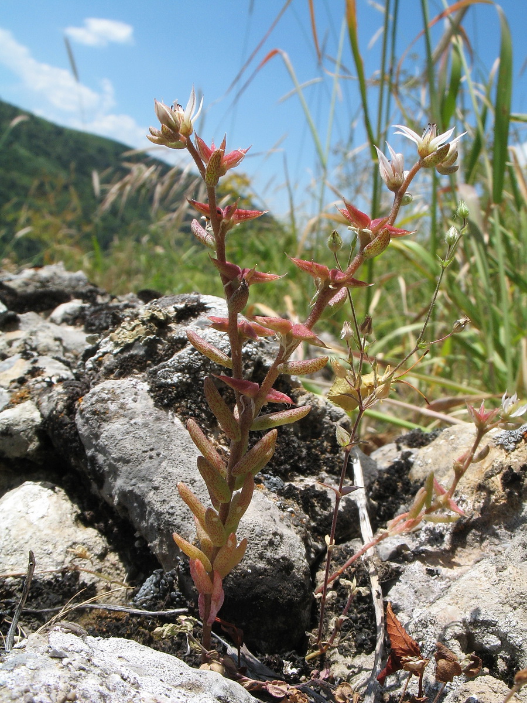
how long is the thing, the white flower at pixel (427, 138)
Give it in m. Reply in plain English.

Best guess, 0.013m.

If you measured the sedum plant at pixel (287, 333) with a tape, what would you get along its longest side? Give it in m. Reply in plain English.

I'd put the sedum plant at pixel (287, 333) at 0.116m.

Of the sedum plant at pixel (287, 333) and the green grass blade at pixel (502, 110), which is a longer way from the camera? Reply in plain English.

It would be the green grass blade.

How long would a straight line from the white flower at pixel (427, 138) to the sedum plant at pixel (287, 333) be? Give it in m. Reply in plain English.

Around 0.050m.

